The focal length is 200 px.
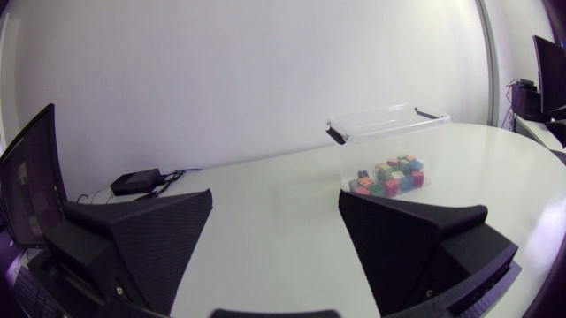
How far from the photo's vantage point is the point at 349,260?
0.920 ft

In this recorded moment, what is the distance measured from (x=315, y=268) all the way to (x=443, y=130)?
0.838 m

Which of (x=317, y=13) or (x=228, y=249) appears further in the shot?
(x=317, y=13)

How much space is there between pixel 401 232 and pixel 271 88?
2.323 feet

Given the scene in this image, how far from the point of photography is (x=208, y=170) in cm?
78.4

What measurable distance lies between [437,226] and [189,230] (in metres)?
0.090

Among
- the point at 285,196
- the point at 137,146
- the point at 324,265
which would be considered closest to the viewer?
the point at 324,265

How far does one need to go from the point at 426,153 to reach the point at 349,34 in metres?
0.543

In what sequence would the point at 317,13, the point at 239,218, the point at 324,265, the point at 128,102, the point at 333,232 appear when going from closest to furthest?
1. the point at 324,265
2. the point at 333,232
3. the point at 239,218
4. the point at 317,13
5. the point at 128,102

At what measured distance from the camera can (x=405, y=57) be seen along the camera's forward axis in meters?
0.687

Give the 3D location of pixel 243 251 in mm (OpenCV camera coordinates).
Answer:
(-61, 210, 350)

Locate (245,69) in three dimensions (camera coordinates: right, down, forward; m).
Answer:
(-0.107, -0.273, 0.692)

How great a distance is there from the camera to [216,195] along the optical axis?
1.908ft

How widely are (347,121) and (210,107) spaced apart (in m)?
0.497

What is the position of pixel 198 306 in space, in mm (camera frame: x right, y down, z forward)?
(-124, 264, 229)

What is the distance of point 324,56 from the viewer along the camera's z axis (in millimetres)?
687

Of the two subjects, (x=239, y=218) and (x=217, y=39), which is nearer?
(x=239, y=218)

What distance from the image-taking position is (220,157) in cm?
79.2

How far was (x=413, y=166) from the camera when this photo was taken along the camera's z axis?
1.215 feet

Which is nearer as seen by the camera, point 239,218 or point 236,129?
point 239,218

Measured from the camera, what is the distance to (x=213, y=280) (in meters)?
0.284

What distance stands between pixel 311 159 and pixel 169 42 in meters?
0.712

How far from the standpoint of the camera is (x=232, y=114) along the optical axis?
0.742m
